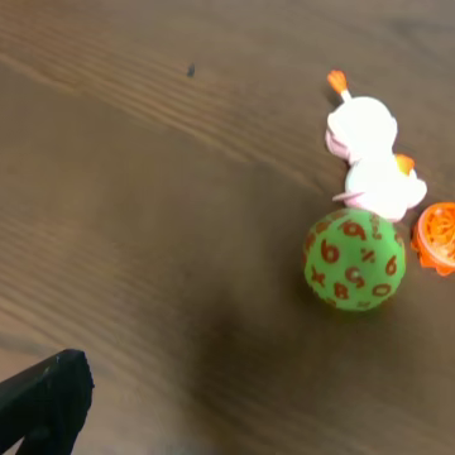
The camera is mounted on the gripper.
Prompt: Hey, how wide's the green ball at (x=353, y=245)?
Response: roughly 2.4 inches

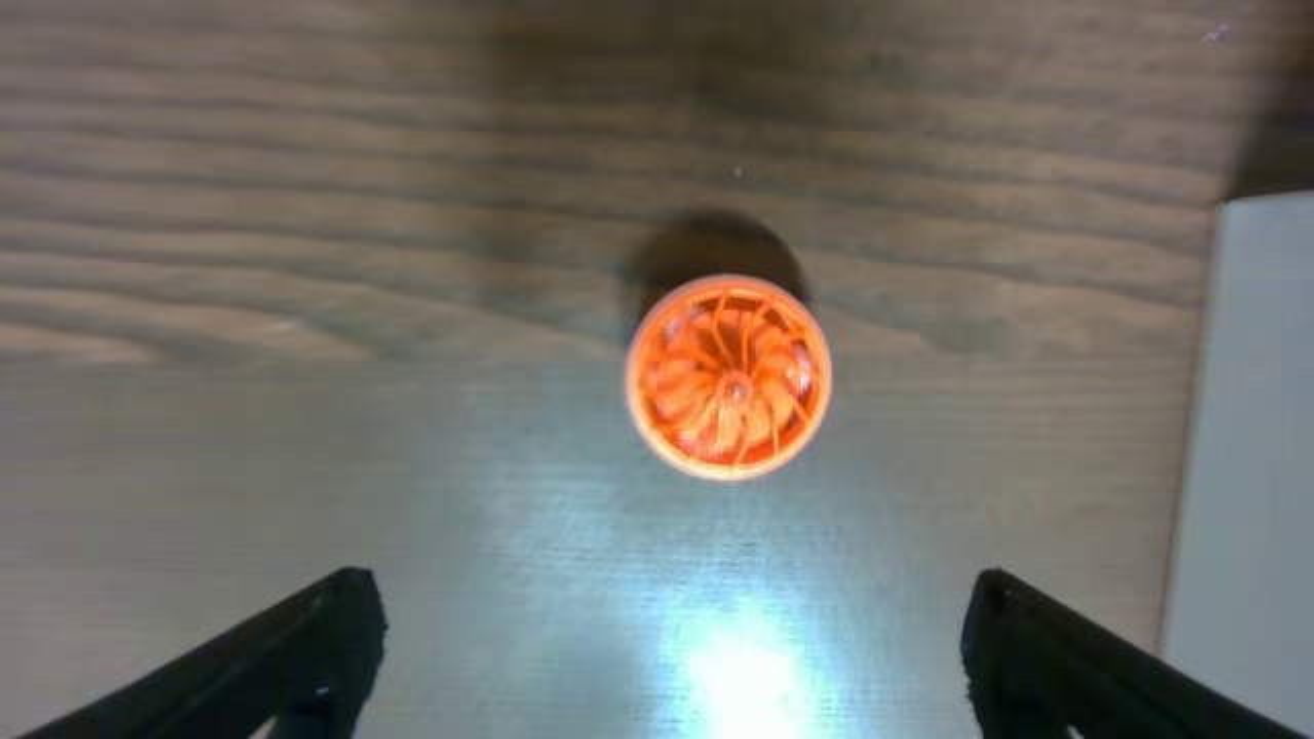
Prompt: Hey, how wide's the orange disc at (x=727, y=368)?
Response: roughly 2.0 inches

